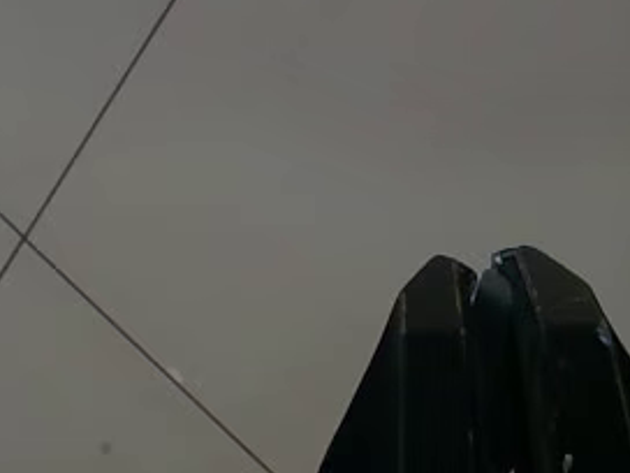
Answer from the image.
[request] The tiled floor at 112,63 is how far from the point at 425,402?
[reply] Approximately 69.0 cm.
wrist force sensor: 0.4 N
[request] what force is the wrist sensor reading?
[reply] the wrist force sensor is reading 0.4 N.
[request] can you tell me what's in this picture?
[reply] a dim view of a plain greyish tiled surface with dark lines crossing at the left, and black gripper jaws at the bottom right.
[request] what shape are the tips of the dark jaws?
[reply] tapered and angular
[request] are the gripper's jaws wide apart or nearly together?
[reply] nearly together
